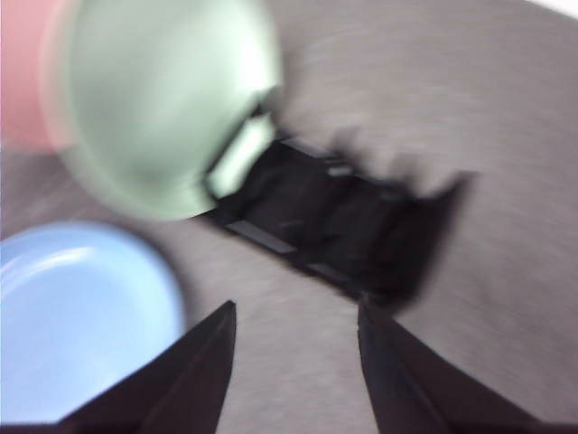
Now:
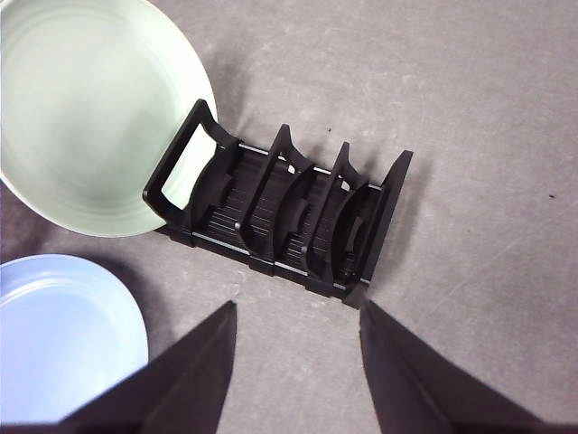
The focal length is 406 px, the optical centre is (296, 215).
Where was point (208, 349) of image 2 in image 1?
on the gripper
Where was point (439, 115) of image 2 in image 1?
[487, 137]
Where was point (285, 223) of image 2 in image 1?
[325, 227]
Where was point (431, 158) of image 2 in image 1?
[475, 180]
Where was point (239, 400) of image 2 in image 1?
[263, 397]
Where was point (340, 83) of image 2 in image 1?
[391, 90]
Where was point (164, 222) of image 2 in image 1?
[208, 208]
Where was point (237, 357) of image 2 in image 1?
[264, 354]
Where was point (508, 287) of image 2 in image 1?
[537, 319]
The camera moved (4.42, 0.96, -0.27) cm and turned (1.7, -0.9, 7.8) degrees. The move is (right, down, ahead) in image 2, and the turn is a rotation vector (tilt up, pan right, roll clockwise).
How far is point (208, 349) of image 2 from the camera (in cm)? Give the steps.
In image 1: it moves with the camera, so can't triangulate
Depth ≈ 9.3 cm
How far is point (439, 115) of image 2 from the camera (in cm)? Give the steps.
In image 1: (487, 137)
Lens distortion: small
Without the rotation = (487, 137) rotated by (-1.7, 0.9, -7.8) degrees = (482, 123)
Shift in x = 482 − 439 = 43 px
Pixels from centre = 482 − 296 = 186 px
Depth = (focal length × move right − pixels from centre × move ahead) ÷ shift = (406 × 4.42 − 186 × (-0.27)) ÷ 43 = (1794.52 − (-50.22)) ÷ 43 = 1844.74 ÷ 43 = 42.9 cm
